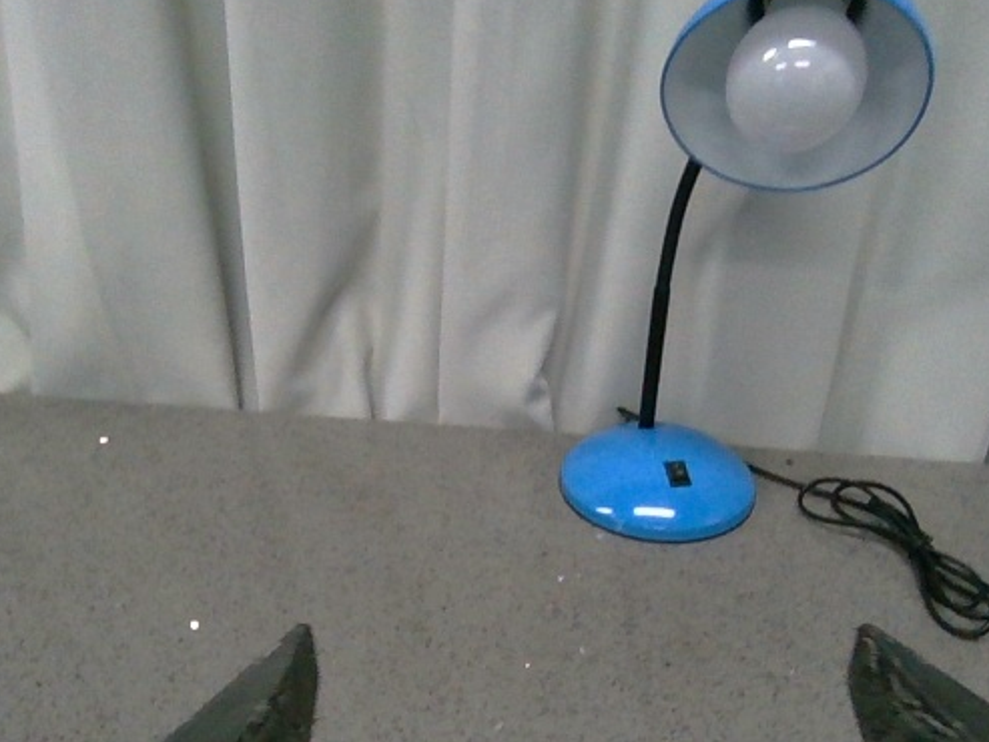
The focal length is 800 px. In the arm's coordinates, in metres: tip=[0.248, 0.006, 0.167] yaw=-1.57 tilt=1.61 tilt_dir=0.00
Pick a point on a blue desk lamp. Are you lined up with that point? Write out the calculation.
Blue desk lamp: pixel (797, 75)
Where the gripper would land if it went straight down: below the picture
Error right in the picture: about 0.123 m
Error up in the picture: about 0.311 m
Picture right, in the arm's axes = (cos(yaw), sin(yaw)) = (cos(-1.57), sin(-1.57)) = (0.001, -1.000)
Picture up, in the arm's axes = (-sin(yaw), cos(yaw)) = (1.000, 0.001)
Move = error right * picture right + error up * picture up = 0.123 * (0.001, -1.000) + 0.311 * (1.000, 0.001) = (0.311, -0.123) m
Goal = tip + move = (0.248, 0.006) + (0.311, -0.123) = (0.559, -0.117) m
Distance to move = sqrt(0.311^2 + (-0.123)^2) = 0.334 m
Lined up (within 0.02 m)? 0.334 >= 0.02, so no
